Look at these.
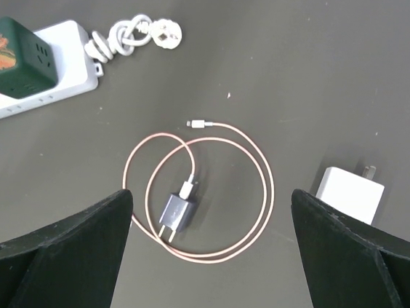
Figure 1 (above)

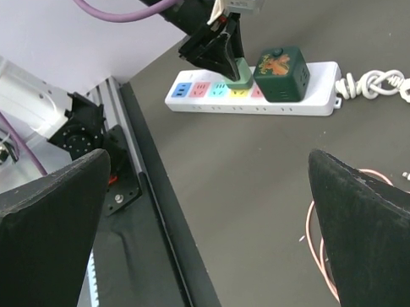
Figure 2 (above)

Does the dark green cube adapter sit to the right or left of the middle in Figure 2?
right
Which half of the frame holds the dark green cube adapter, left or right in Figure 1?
left
